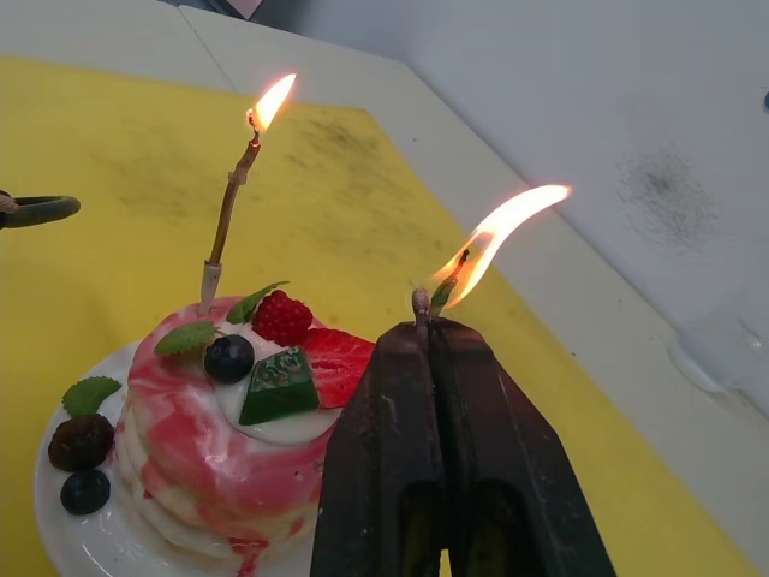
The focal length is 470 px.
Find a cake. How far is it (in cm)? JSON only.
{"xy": [228, 489], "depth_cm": 13.5}
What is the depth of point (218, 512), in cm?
13.9
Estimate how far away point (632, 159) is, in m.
0.588
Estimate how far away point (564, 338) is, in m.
0.434
